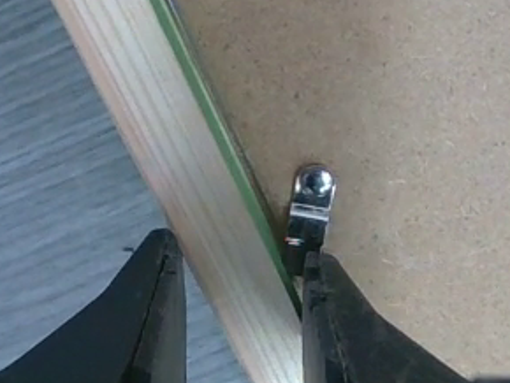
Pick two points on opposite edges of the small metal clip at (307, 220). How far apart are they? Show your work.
Physical span ≈ 2.3 cm
Opposite edges: (298, 275), (318, 163)
Apparent span = sqrt((318 - 298)^2 + (275 - 163)^2) = 114 px
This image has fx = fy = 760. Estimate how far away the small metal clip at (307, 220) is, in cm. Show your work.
Distance from the camera = focal length * physical span / apparent span = 760 * 2.3 / 114 = 15.3 cm
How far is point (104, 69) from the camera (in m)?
0.133
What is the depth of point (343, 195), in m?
0.153
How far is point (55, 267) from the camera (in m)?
0.166
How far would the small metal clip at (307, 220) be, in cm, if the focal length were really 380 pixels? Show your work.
Distance from the camera = focal length * physical span / apparent span = 380 * 2.3 / 114 = 7.7 cm
